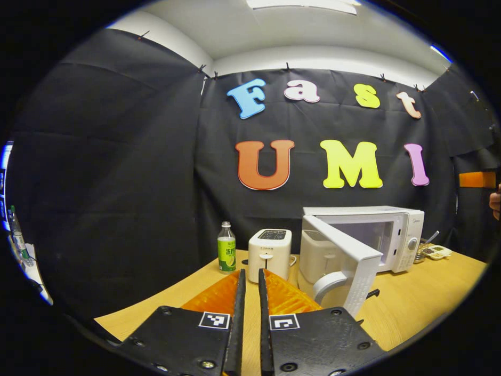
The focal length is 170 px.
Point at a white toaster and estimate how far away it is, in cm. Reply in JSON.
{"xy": [269, 250], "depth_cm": 44.4}
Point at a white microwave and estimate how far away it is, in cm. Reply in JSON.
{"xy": [389, 234], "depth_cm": 41.7}
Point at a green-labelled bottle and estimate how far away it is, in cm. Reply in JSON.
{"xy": [226, 248], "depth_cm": 50.9}
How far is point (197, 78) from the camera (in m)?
0.860
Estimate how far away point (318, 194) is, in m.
0.814
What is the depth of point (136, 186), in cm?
61.6
